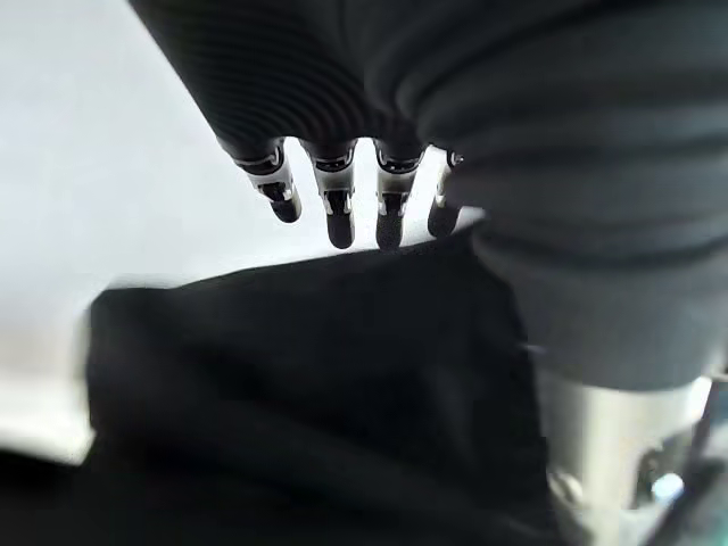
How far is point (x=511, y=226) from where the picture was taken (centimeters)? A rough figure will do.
about 7 cm
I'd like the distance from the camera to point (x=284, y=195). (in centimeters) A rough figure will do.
about 17 cm
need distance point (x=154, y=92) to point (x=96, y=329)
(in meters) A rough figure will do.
about 0.41 m
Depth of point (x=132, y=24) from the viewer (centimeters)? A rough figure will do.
about 48 cm
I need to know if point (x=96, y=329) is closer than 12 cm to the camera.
no
